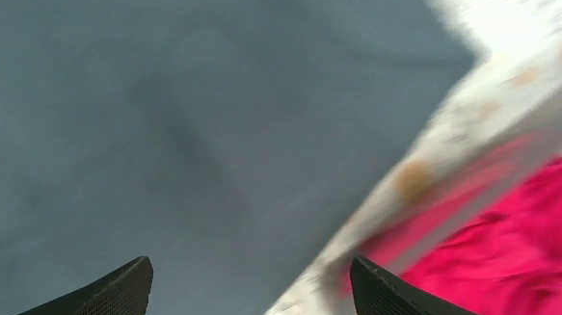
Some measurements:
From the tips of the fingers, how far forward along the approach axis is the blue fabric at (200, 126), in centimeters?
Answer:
approx. 12.7 cm
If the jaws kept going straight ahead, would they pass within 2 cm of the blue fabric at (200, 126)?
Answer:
no
